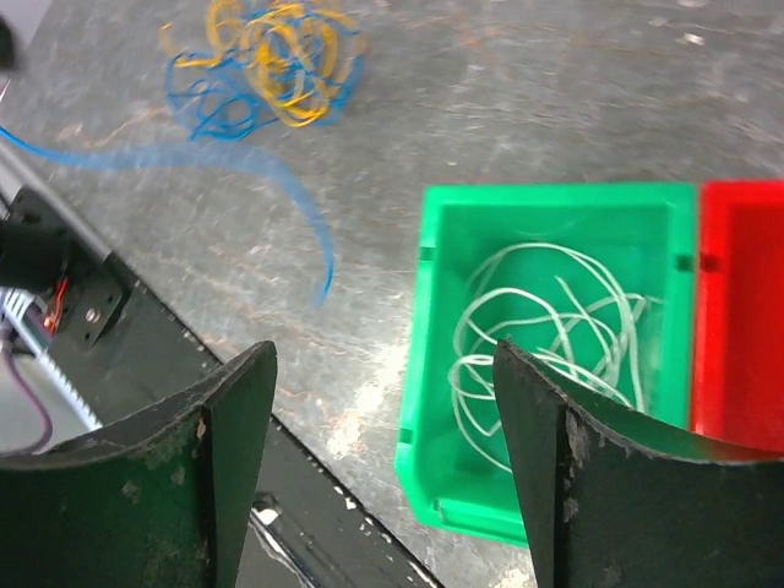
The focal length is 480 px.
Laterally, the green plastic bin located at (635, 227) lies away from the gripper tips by 12.3 cm right.
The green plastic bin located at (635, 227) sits 23.3 cm from the camera.
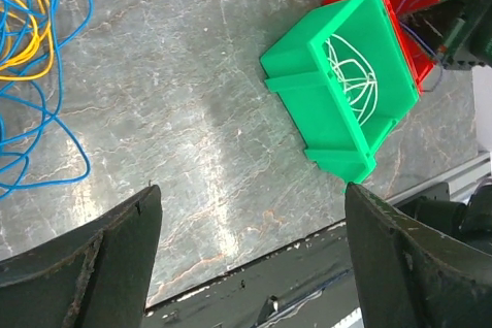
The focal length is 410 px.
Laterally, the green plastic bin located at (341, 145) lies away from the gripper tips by 8.4 cm right.
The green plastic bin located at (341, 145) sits 39.1 cm from the camera.
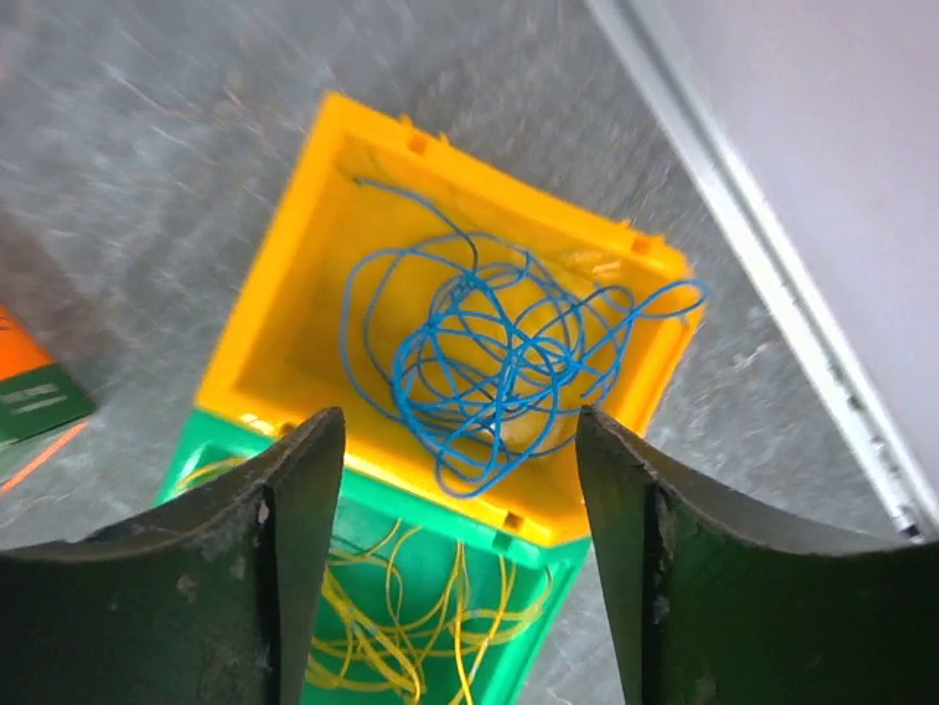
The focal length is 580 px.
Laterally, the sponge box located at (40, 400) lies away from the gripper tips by 17.9 cm left.
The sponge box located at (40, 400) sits 24.2 cm from the camera.
